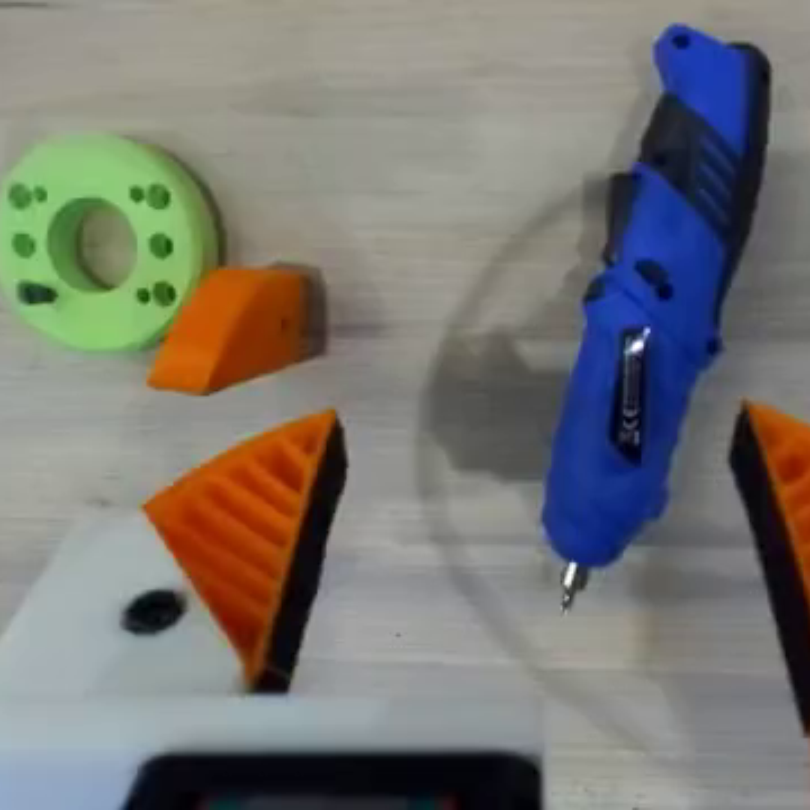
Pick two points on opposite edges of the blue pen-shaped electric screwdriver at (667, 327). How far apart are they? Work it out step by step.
True size ≈ 5.2 cm
Opposite edges: (584, 307), (719, 341)
Apparent size = √((719 - 584)² + (341 - 307)²) = 139 px
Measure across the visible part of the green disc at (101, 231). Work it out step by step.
True size ≈ 8.8 cm
Opposite edges: (34, 324), (159, 154)
Apparent size = √((159 - 34)² + (324 - 154)²) = 211 px
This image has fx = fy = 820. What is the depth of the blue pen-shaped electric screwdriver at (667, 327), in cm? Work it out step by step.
Depth = focal length × true size / apparent size = 820 × 5.2 / 139 = 30.7 cm
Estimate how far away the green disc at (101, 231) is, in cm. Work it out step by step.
Depth = focal length × true size / apparent size = 820 × 8.8 / 211 = 34.2 cm
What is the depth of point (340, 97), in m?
0.336
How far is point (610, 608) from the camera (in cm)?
36.1
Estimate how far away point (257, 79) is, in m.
0.337
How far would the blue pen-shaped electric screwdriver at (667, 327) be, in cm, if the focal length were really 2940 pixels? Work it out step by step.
Depth = focal length × true size / apparent size = 2940 × 5.2 / 139 = 110.0 cm
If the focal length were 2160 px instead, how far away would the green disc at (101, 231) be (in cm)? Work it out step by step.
Depth = focal length × true size / apparent size = 2160 × 8.8 / 211 = 90.1 cm
